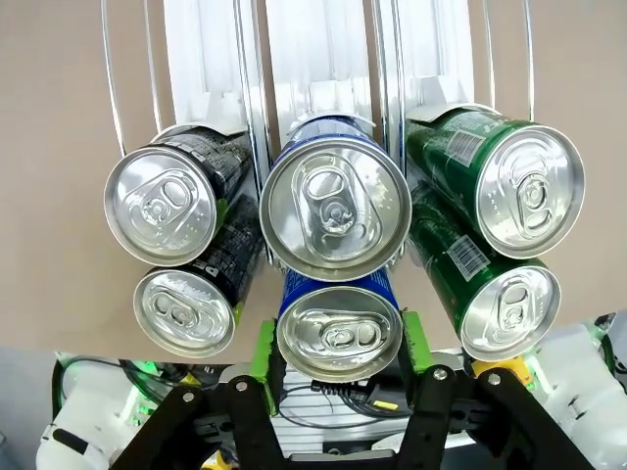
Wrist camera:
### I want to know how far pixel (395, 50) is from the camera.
Around 0.212m

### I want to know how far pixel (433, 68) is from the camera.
Around 0.216m

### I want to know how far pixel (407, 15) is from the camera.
Around 0.200m

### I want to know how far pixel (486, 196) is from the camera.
Around 0.117m

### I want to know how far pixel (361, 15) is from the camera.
Around 0.201m

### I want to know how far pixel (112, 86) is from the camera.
Around 0.222m

